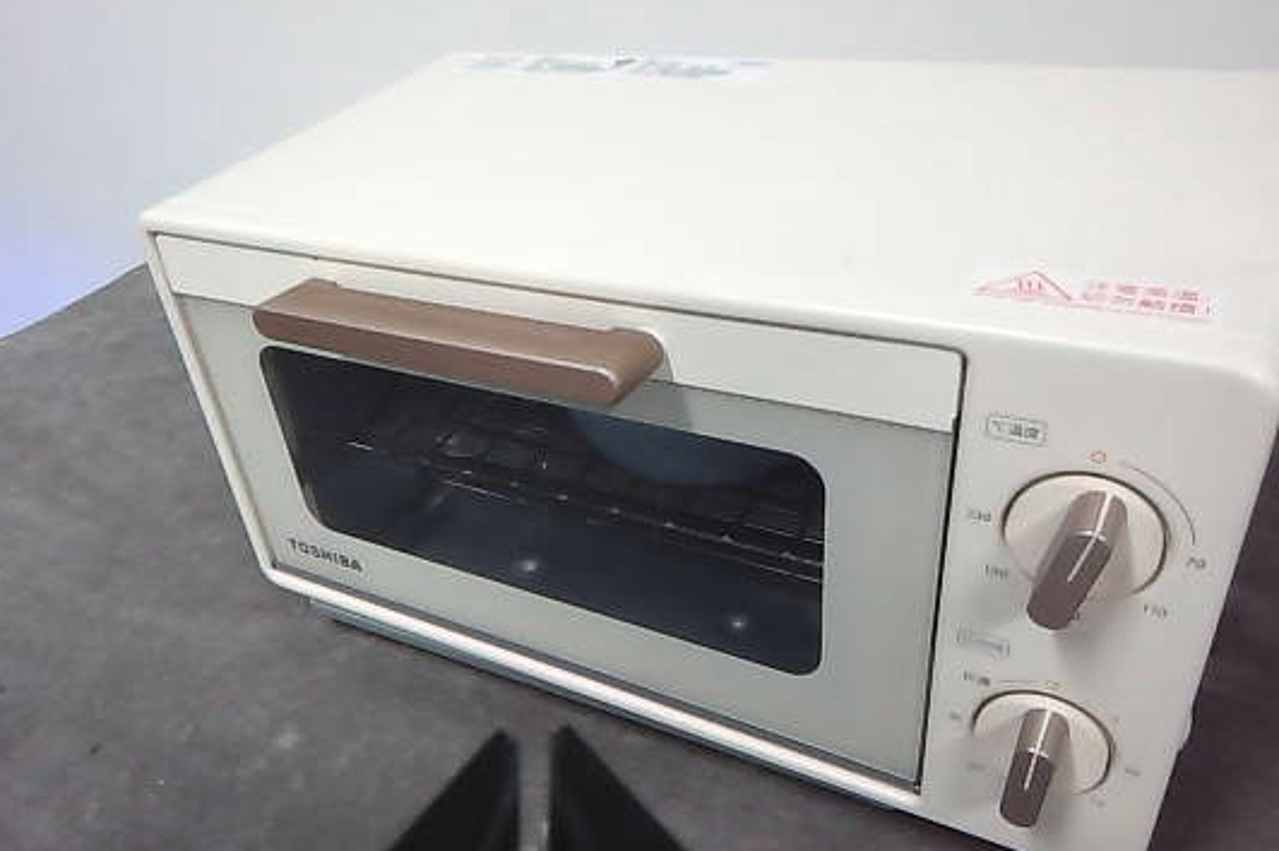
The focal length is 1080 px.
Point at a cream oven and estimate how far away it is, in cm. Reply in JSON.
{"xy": [794, 412], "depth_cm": 29.5}
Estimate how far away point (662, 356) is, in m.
0.306
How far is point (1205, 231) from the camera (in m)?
0.278
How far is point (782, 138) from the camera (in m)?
0.381
